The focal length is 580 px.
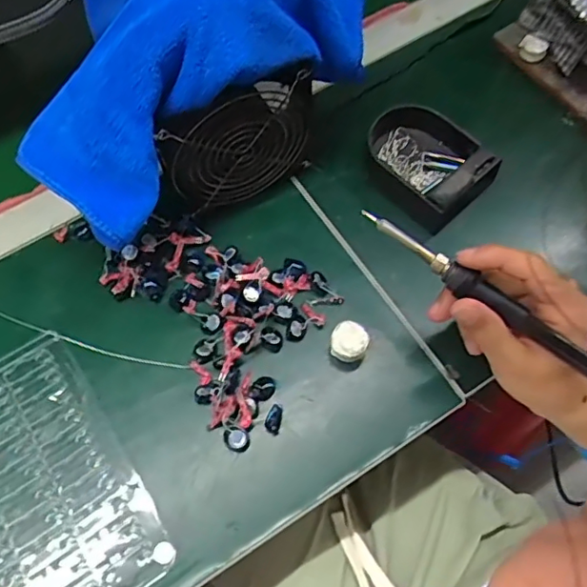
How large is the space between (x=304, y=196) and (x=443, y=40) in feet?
0.746

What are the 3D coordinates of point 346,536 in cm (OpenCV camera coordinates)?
(4.6, 21.0, 50.1)

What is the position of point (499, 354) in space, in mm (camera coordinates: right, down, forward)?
(132, 39, 369)

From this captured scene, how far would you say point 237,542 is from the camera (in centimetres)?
38.7

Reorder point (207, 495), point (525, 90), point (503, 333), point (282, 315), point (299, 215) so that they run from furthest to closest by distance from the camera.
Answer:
point (525, 90) > point (299, 215) > point (282, 315) > point (207, 495) > point (503, 333)

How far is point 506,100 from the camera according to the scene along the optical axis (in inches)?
21.18

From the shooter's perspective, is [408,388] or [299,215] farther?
[299,215]

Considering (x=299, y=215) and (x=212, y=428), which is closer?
(x=212, y=428)

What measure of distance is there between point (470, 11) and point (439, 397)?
0.398m

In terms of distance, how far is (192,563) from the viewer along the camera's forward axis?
381 mm

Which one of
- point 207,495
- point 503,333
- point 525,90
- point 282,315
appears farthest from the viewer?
point 525,90

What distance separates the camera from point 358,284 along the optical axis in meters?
0.454

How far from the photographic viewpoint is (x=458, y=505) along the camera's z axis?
1.747 feet

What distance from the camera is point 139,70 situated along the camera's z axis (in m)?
0.338

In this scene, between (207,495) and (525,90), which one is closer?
(207,495)

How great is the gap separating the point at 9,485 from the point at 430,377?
0.307 metres

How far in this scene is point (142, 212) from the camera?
38.7cm

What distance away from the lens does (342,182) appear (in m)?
0.496

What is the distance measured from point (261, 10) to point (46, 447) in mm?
325

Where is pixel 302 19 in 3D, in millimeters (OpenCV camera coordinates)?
(6, -180, 379)

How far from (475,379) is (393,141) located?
0.696ft

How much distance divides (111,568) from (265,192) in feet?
0.996

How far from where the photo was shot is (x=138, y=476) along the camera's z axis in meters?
0.398
